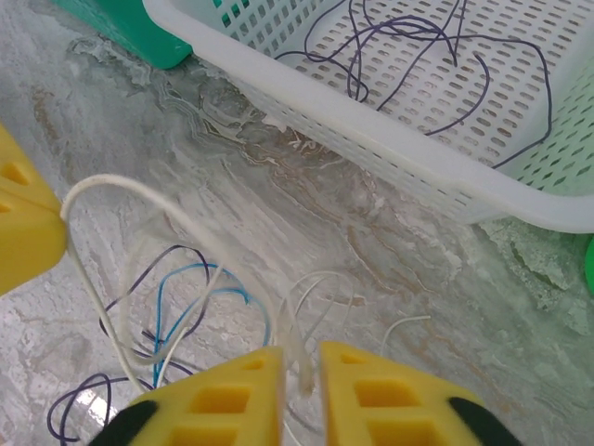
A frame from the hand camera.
**Am I, at my fingertips, closer than 4 centimeters to the white basket seen at x=442, y=169?**
no

**What lateral offset do the fingertips have to make up to be aligned with the teal basket seen at x=122, y=20? Reply in plain English.**
Roughly 11.7 centimeters left for the teal basket seen at x=122, y=20.

**up/down in my cam frame to face the teal basket seen at x=122, y=20
Reply in plain English.**
Up, as the camera sees it.

